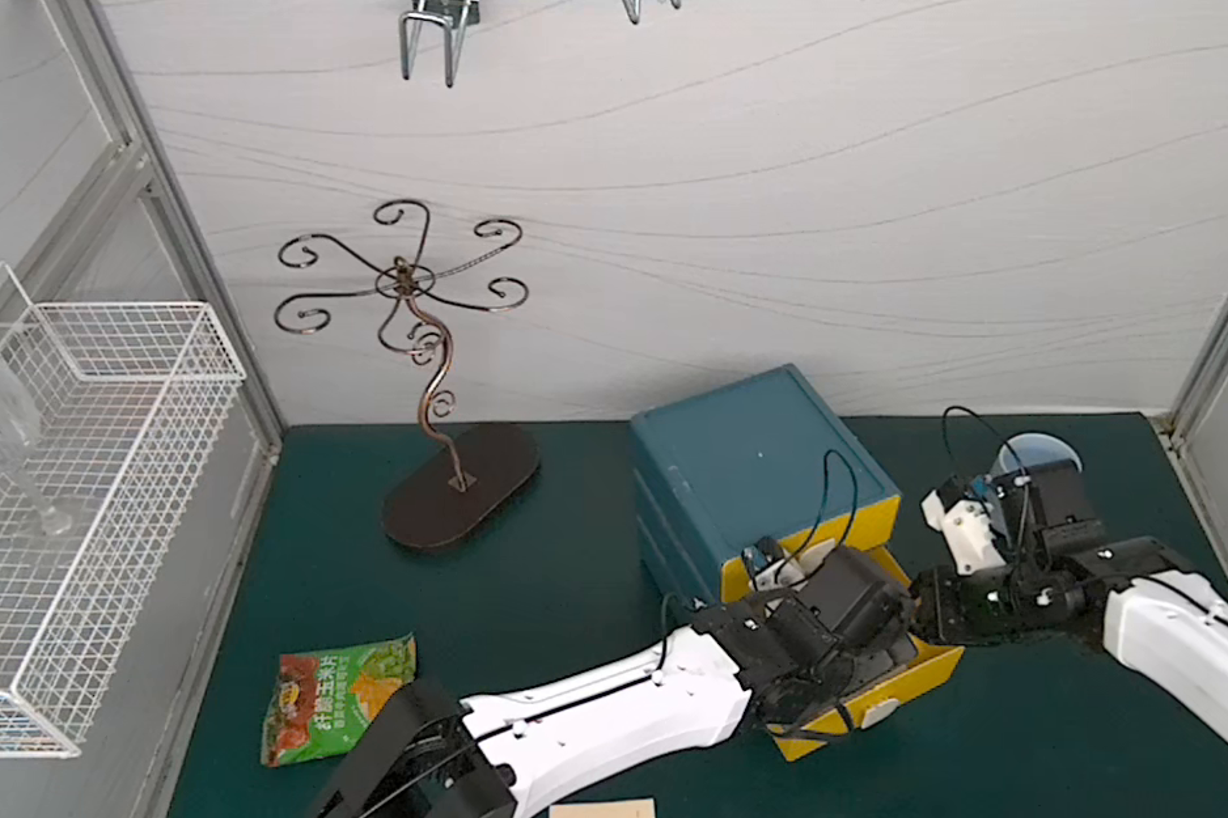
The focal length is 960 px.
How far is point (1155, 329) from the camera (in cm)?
117.4
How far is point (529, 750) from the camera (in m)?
0.499
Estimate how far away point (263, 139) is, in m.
0.958
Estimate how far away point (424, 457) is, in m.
1.176
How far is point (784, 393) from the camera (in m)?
0.967
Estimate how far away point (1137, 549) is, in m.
0.665
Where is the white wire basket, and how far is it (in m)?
(55, 488), 0.748 m
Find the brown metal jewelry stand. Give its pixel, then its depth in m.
(449, 503), 1.130 m
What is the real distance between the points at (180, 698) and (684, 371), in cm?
67.7
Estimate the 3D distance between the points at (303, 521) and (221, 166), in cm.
39.5
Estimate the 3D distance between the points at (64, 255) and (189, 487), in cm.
25.6
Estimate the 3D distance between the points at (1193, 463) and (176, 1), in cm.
126.6
